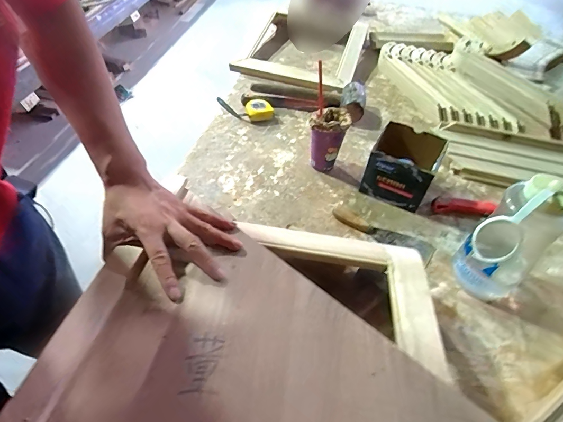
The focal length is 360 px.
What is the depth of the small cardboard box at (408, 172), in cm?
76.7
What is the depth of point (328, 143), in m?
0.756
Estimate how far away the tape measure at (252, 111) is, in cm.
95.3
